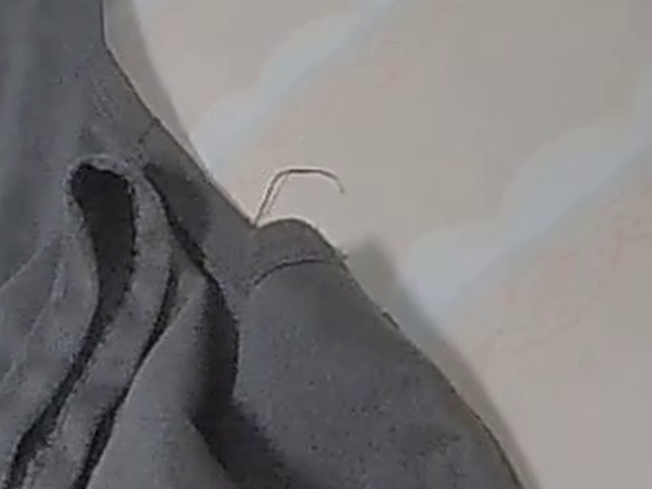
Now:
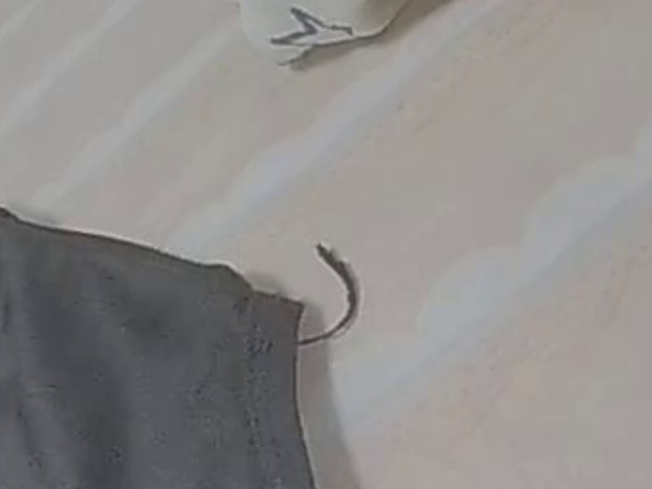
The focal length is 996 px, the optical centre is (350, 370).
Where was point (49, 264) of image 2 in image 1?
out of view
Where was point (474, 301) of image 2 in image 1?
out of view
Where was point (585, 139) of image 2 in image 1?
out of view
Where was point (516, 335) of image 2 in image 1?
out of view
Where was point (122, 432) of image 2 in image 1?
out of view
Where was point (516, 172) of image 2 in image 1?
out of view
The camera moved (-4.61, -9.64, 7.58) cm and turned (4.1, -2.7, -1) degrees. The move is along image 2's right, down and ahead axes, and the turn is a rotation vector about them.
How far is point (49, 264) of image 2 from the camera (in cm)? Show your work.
In image 1: out of view, so can't triangulate
Depth ≈ 27.1 cm
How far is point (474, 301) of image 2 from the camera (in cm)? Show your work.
In image 1: out of view, so can't triangulate
Depth ≈ 20.3 cm
